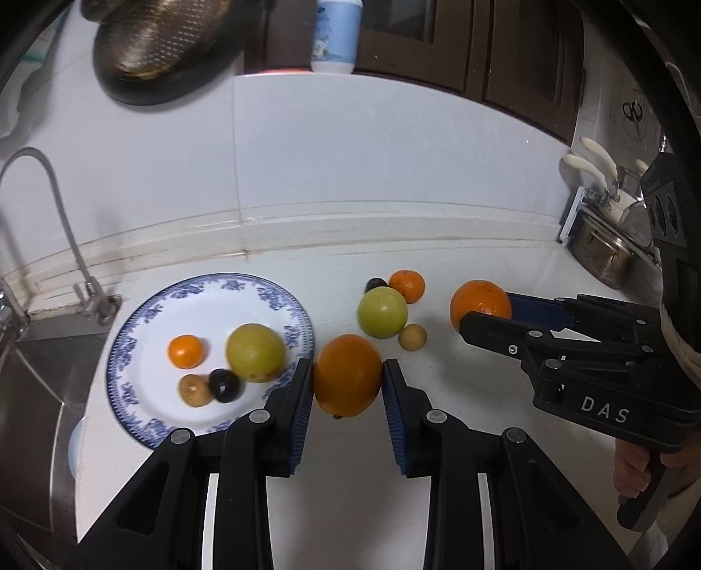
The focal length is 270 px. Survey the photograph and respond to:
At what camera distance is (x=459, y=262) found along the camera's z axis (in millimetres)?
392

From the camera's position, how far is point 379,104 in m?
0.286

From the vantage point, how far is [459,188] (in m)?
0.402

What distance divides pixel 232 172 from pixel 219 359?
0.768 feet

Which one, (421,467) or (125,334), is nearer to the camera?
(421,467)

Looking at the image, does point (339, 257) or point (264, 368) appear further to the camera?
point (339, 257)

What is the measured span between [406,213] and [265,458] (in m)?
0.401

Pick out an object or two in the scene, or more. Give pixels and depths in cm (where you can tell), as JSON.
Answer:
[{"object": "small brown fruit", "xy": [413, 336], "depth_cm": 24.5}, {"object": "green fruit", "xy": [382, 311], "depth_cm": 24.6}, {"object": "dark plum", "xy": [376, 284]}, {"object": "yellow-green fruit", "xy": [255, 352], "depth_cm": 19.0}, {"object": "dark pan", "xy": [158, 48]}, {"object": "white tiled wall", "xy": [351, 176], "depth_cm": 34.9}]

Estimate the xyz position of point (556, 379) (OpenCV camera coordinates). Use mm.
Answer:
(75, 29, 72)

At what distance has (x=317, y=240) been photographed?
38.6 cm

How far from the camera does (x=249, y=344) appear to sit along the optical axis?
0.191 metres

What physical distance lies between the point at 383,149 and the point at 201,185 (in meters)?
0.252

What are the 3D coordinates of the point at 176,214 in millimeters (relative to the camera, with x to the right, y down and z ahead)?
(-239, -117, 309)

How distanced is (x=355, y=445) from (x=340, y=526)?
66mm

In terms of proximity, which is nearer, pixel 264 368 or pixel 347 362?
pixel 347 362

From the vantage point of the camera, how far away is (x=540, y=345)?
0.095 metres

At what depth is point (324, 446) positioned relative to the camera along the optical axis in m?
0.180

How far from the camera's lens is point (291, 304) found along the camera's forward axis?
0.276 m
